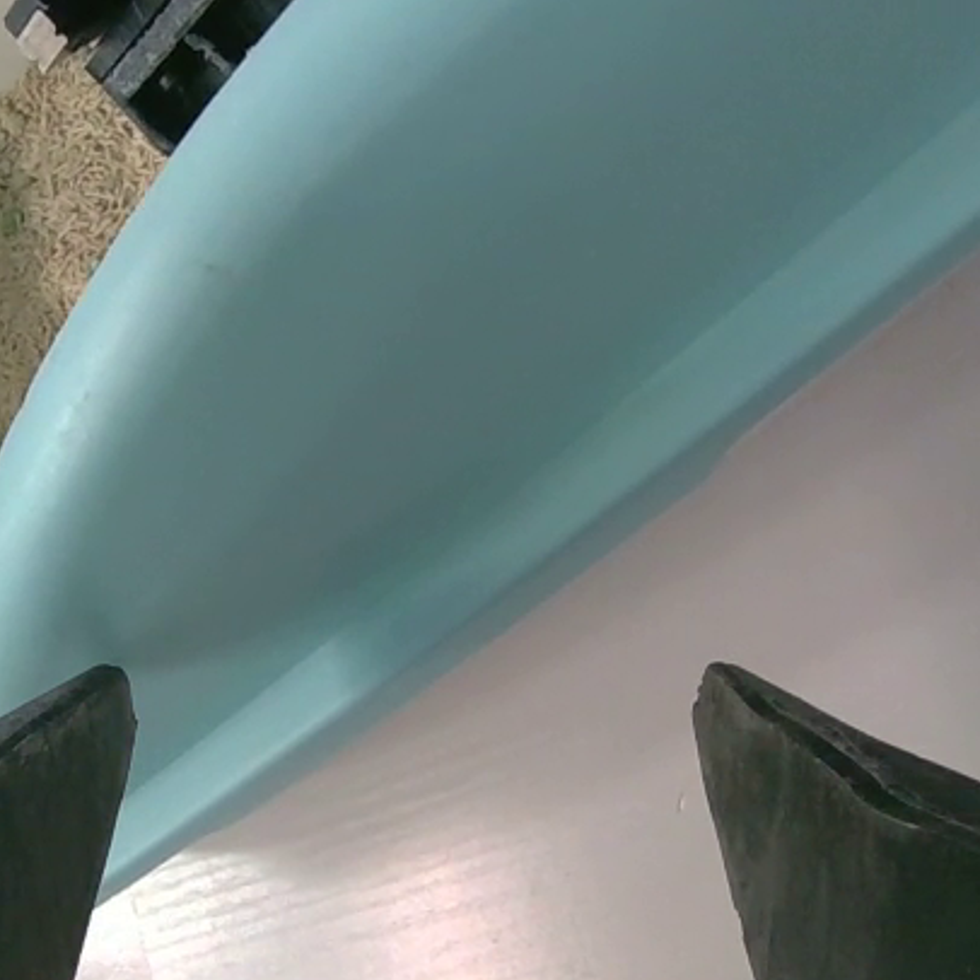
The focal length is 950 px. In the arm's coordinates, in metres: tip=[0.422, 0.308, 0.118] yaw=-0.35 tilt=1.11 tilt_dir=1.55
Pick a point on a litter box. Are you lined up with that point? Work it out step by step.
Litter box: pixel (471, 273)
Where the gripper would land if it went straight down: (632, 685)
Error right in the picture ≈ 0.029 m (measured parallel to the ground, though from here the point appears left of the landing spot)
Error up in the picture ≈ 0.049 m
Picture right, in the arm's axes = (cos(yaw), sin(yaw)) = (cos(-0.35), sin(-0.35)) = (0.939, -0.343)
Picture up, in the arm's axes = (-sin(yaw), cos(yaw)) = (0.343, 0.939)
Move = error right × picture right + error up × picture up = 0.029 × (0.939, -0.343) + 0.049 × (0.343, 0.939) = (0.044, 0.036) m
Goal = tip + move = (0.422, 0.308) + (0.044, 0.036) = (0.466, 0.344) m
Distance to move = √(0.044² + 0.036²) = 0.057 m
Lined up (within 0.02 m)? 0.057 ≥ 0.02, so no
